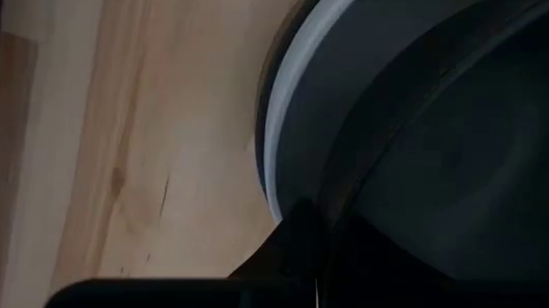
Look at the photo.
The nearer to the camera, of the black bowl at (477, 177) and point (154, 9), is the black bowl at (477, 177).
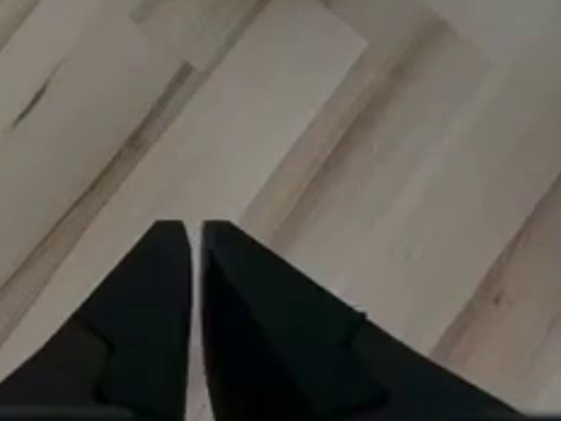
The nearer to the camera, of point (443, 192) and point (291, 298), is point (291, 298).
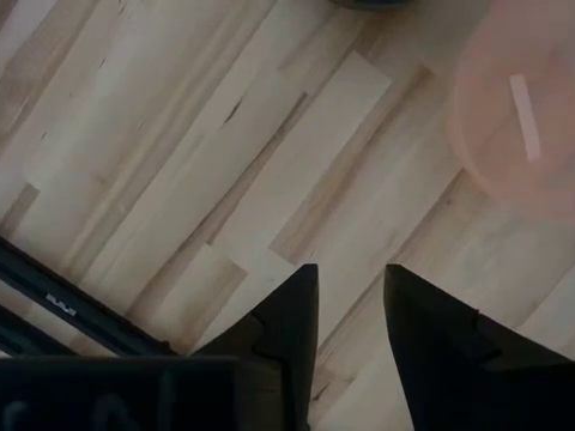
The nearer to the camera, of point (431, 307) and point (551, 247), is point (431, 307).
